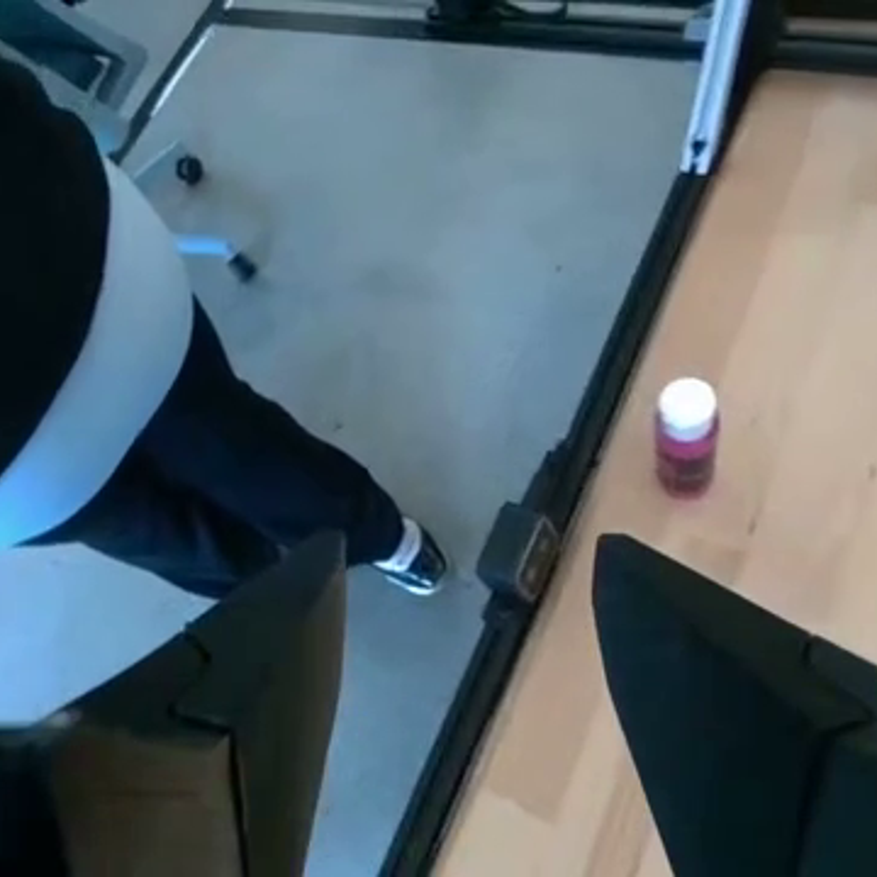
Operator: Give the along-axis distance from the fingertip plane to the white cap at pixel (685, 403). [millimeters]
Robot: 282 mm along the approach axis.
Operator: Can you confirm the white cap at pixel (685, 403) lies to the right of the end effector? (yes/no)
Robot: Yes.
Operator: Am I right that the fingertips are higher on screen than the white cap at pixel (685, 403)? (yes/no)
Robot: No.
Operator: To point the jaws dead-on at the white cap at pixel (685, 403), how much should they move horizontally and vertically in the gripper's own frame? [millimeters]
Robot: It's 131 mm right and 70 mm down.
